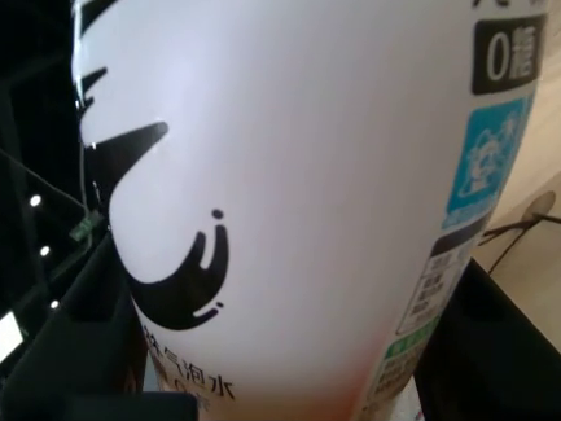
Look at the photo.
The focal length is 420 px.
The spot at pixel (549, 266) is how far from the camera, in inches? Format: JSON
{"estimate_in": 16.1}
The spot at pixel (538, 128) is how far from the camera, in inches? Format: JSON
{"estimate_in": 18.7}
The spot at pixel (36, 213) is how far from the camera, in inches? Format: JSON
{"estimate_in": 143.4}
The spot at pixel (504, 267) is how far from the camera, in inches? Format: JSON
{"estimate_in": 18.9}
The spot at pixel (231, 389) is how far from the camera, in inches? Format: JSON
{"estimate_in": 3.0}
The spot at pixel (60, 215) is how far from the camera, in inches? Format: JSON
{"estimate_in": 152.7}
